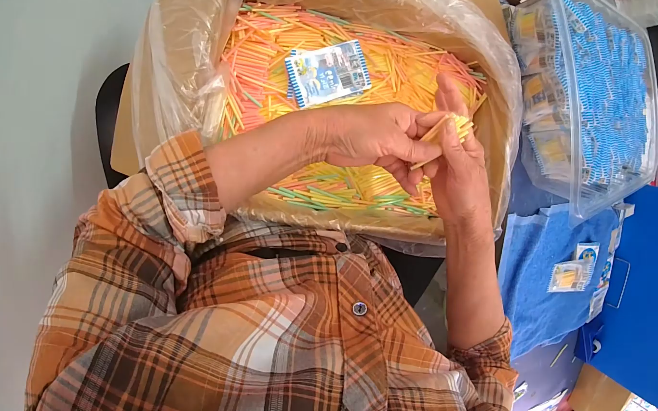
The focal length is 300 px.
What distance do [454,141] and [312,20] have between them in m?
0.25

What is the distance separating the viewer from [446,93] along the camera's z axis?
29.1 centimetres

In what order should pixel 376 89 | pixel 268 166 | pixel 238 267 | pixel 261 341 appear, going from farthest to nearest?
pixel 376 89, pixel 268 166, pixel 238 267, pixel 261 341

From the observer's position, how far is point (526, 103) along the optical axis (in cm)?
34.5

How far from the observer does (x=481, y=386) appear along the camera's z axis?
24.5 cm

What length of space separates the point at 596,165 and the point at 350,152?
0.37 m

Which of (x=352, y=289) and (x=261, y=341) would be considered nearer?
(x=261, y=341)

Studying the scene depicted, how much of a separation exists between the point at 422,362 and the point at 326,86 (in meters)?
0.33

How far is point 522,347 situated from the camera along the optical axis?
49.7cm

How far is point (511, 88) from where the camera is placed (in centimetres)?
31.4

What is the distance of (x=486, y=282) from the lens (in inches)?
11.71

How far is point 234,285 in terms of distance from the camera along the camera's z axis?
0.21 m

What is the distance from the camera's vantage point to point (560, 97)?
0.915 ft

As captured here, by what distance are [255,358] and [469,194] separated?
0.769ft

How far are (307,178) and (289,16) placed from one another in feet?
0.70

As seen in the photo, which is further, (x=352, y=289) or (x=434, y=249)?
(x=434, y=249)

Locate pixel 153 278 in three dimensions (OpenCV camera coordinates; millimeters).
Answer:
(-135, 57, 194)

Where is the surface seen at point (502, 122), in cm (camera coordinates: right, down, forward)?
(23.7, -11.3, 34.6)

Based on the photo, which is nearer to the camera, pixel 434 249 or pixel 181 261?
pixel 181 261

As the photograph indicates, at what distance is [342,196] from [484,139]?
22.7cm

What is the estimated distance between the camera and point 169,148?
22.6cm

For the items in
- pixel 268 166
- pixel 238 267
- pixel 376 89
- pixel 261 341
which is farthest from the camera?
pixel 376 89

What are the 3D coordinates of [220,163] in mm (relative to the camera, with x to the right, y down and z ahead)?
(-91, -34, 235)
